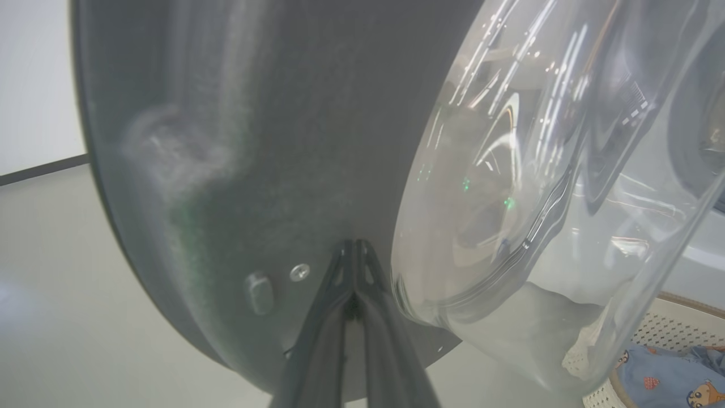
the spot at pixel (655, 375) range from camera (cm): 42
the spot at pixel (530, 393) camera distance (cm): 46
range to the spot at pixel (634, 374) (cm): 45
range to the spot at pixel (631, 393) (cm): 42
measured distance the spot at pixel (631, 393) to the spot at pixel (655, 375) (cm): 5
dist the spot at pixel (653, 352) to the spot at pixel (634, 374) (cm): 5
